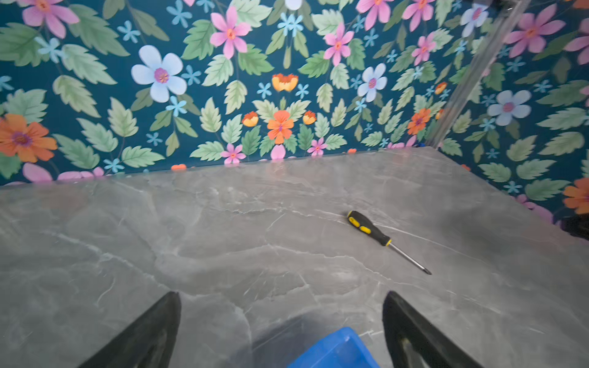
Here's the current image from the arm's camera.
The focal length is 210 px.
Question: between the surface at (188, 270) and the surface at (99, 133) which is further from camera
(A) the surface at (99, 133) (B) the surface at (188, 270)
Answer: A

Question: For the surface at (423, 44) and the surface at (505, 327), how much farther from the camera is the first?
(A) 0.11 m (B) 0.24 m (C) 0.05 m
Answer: B

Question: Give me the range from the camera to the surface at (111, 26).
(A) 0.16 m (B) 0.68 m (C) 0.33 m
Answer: C

